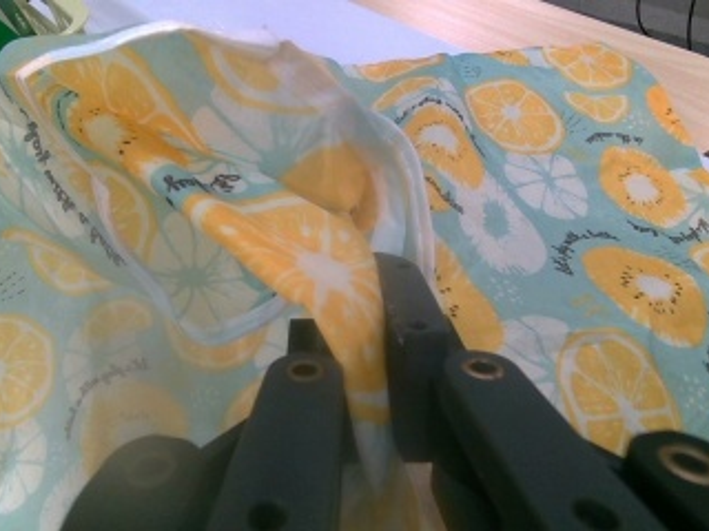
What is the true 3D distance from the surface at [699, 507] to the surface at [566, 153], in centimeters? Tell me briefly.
Going straight from the surface at [699, 507] to the surface at [566, 153] covers 22.9 cm.
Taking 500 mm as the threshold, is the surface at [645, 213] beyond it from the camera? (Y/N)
N
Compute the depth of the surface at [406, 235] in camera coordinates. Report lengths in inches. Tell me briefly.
The camera sees the surface at [406, 235] at a depth of 6.6 in.
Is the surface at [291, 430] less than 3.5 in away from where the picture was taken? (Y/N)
Y
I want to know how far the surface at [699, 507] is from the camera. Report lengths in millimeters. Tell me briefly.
In this image, the depth of the surface at [699, 507] is roughly 54 mm.
